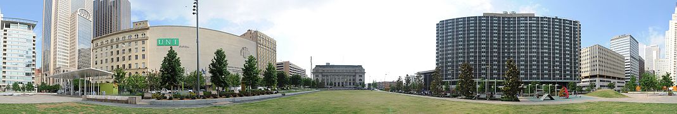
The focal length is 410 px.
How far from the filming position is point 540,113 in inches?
758

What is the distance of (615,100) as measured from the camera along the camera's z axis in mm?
34312

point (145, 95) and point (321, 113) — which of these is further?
point (145, 95)

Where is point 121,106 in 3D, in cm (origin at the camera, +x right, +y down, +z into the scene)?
(-1275, 292, 2416)

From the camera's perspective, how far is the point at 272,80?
61219mm

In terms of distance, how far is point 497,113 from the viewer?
1969cm

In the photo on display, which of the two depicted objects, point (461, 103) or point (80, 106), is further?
point (461, 103)

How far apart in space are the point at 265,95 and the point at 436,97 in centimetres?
1752

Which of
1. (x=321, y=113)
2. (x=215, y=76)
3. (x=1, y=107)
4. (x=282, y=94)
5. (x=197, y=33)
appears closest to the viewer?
(x=321, y=113)

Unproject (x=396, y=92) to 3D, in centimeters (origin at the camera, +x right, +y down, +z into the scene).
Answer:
(1055, 648, 7450)

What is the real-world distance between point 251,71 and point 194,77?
21520 mm

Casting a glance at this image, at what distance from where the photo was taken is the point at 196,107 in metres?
23.1

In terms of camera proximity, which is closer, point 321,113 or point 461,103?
point 321,113

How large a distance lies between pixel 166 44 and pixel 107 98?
606 cm

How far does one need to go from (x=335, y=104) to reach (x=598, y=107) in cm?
1447

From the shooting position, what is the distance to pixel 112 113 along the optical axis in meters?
19.7

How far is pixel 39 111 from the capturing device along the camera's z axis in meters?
19.8

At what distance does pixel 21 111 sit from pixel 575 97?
52994mm

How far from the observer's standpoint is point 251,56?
161 feet

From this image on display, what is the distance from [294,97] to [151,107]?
19183mm

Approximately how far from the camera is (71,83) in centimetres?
5228

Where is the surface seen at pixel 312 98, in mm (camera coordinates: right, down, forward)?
(-2332, 3726, 36969)

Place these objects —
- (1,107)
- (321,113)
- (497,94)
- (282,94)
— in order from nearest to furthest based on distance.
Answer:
(321,113) < (1,107) < (282,94) < (497,94)
